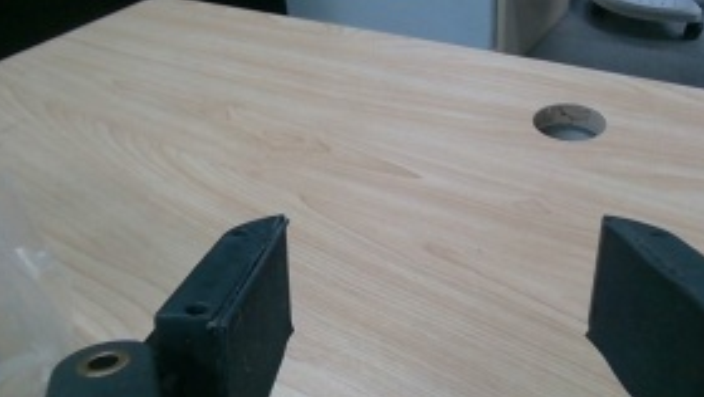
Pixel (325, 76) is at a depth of 471 mm.
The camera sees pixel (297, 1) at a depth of 1972 mm.
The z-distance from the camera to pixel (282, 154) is 387 mm.
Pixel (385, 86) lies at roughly 444 mm from the camera.
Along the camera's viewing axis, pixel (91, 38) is 615 mm out.
